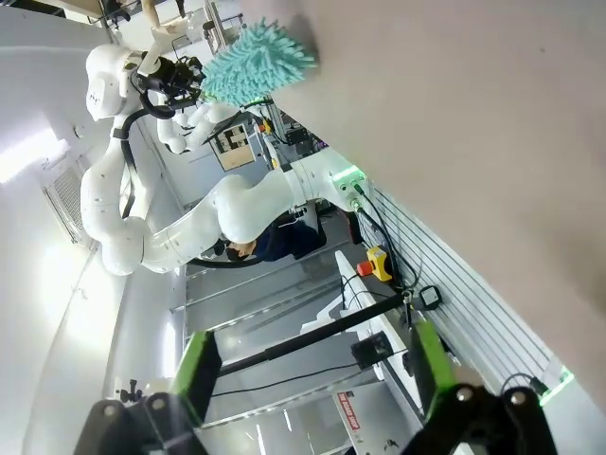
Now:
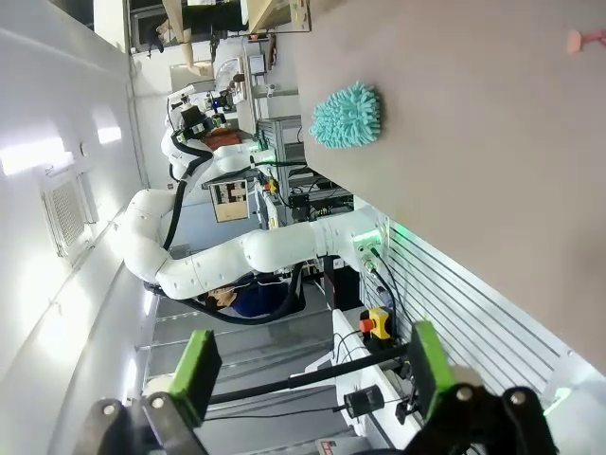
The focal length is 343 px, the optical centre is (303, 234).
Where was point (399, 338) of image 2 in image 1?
[401, 279]
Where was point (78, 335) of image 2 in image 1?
[107, 313]
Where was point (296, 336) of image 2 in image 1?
[326, 270]
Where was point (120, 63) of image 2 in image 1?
[98, 39]
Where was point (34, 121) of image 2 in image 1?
[19, 122]
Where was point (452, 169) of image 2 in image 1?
[383, 95]
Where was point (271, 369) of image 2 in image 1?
[303, 307]
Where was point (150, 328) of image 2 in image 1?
[182, 288]
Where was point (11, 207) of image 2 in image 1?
[14, 211]
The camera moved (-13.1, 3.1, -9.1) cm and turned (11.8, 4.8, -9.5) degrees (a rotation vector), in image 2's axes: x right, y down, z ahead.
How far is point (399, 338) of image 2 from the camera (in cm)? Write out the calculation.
In image 1: (401, 279)
Lens distortion: too large to triangulate
Depth ≈ 96.2 cm
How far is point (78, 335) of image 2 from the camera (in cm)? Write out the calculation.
In image 1: (107, 313)
Lens distortion: too large to triangulate
Depth ≈ 224.2 cm
